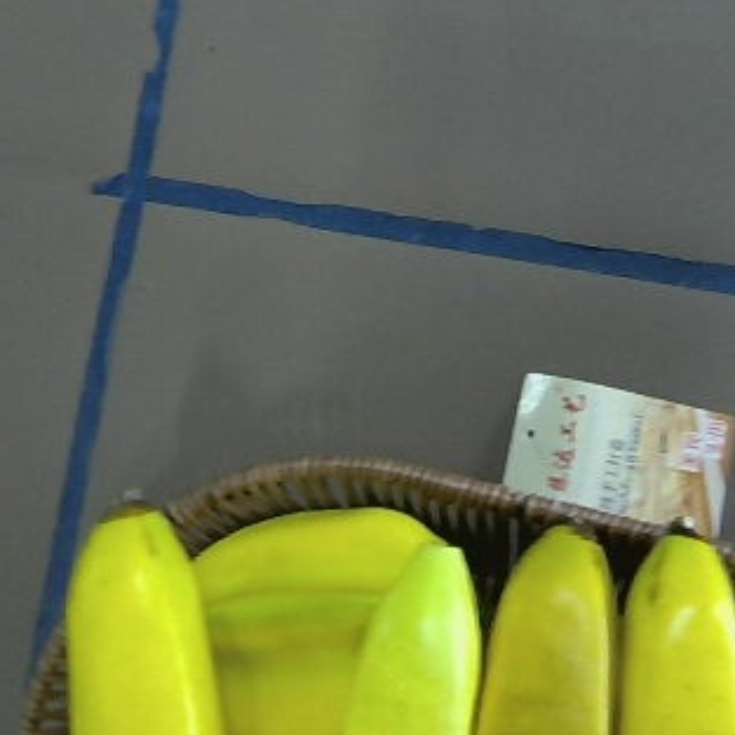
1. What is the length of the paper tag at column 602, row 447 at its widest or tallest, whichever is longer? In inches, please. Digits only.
3
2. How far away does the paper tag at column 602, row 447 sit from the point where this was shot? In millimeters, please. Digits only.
349
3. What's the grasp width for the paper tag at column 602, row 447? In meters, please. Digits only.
0.04
